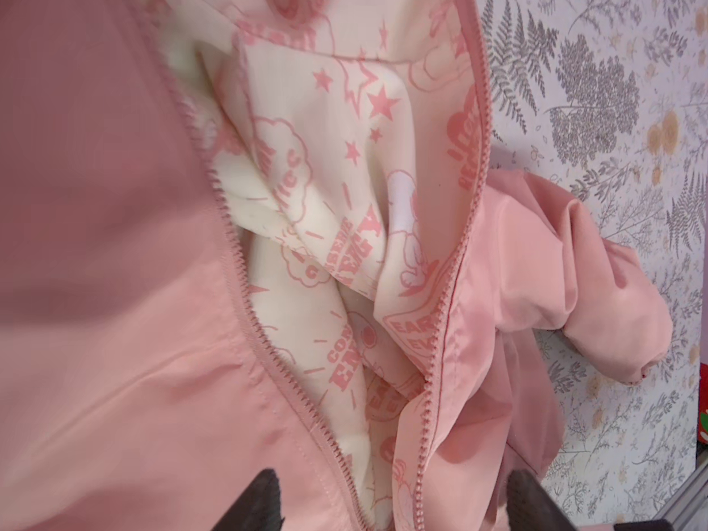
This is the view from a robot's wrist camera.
In the actual world, the surface at x=290, y=340 is how far from the surface at x=354, y=179?
Options: 13.7 centimetres | 3.5 centimetres | 5.5 centimetres | 8.7 centimetres
Answer: 8.7 centimetres
Tell me the distance between the surface at x=11, y=367 and the surface at x=376, y=301.
Options: 4.7 centimetres | 7.8 centimetres | 13.1 centimetres
Answer: 13.1 centimetres
Measure the surface at x=159, y=455 to the surface at x=691, y=516, straight line.
Options: 257.1 centimetres | 77.1 centimetres | 140.8 centimetres | 42.2 centimetres
Answer: 77.1 centimetres
hey which is further back, the surface at x=354, y=179 or the surface at x=691, y=516
Options: the surface at x=354, y=179 | the surface at x=691, y=516
Answer: the surface at x=691, y=516
The surface at x=301, y=120 is how far from the camera?
Options: 31.0 centimetres | 14.7 centimetres
Answer: 14.7 centimetres
Tell me the distance from the viewpoint to the surface at x=376, y=301.
Options: 31.8 centimetres | 19.1 centimetres | 53.1 centimetres
Answer: 19.1 centimetres
